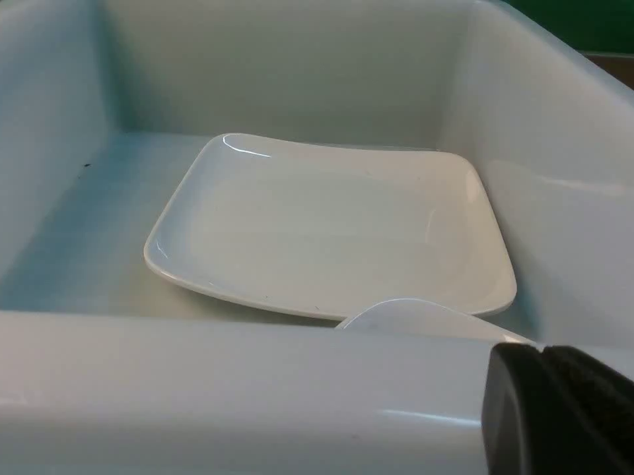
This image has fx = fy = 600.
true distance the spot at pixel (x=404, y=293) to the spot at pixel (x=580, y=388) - 29.0 cm
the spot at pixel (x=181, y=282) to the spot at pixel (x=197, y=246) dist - 4.6 cm
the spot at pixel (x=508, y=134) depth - 45.2 cm
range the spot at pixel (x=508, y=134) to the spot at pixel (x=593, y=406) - 38.6 cm
